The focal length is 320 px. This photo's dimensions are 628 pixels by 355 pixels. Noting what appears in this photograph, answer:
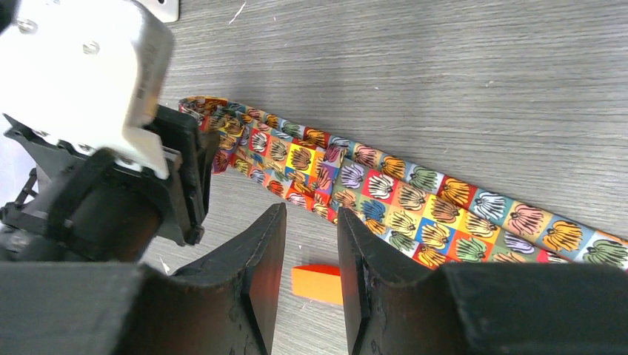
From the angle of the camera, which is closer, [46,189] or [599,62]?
[46,189]

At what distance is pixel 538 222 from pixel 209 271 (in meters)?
0.197

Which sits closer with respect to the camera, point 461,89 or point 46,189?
point 46,189

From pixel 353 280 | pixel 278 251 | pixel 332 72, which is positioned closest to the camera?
pixel 353 280

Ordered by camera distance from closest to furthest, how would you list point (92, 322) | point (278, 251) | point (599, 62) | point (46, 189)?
1. point (92, 322)
2. point (278, 251)
3. point (46, 189)
4. point (599, 62)

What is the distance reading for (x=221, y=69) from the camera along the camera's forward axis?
30.1cm

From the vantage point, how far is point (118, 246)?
0.492 ft

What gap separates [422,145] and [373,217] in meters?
0.061

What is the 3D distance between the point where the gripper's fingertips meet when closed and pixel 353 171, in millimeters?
94

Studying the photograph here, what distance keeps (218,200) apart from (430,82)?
8.90 inches

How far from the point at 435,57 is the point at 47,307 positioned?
9.02 inches

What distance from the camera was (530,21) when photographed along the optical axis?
185 millimetres

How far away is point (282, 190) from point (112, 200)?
0.140m

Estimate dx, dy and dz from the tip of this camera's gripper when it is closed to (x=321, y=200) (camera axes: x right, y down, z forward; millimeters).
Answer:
(7, 0, 99)

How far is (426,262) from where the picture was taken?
0.732 feet

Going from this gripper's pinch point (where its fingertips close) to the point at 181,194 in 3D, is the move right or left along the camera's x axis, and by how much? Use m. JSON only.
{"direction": "left", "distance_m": 0.070}

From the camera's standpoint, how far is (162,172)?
0.150m

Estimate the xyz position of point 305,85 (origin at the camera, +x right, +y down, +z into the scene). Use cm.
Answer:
(-0.9, -7.6, 26.1)

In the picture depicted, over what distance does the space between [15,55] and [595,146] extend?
0.264 metres

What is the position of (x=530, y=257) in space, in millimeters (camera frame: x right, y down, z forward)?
(129, 47, 191)

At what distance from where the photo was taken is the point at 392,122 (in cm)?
23.1

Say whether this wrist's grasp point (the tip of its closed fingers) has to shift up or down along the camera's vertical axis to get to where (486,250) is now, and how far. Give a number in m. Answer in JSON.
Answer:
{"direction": "down", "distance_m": 0.029}

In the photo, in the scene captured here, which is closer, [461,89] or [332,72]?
[461,89]

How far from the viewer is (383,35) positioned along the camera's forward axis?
226 millimetres

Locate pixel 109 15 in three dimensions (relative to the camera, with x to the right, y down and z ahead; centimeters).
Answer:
(-6.6, -5.2, 10.1)

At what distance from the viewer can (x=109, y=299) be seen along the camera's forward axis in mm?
32

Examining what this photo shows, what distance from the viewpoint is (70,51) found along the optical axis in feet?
0.328
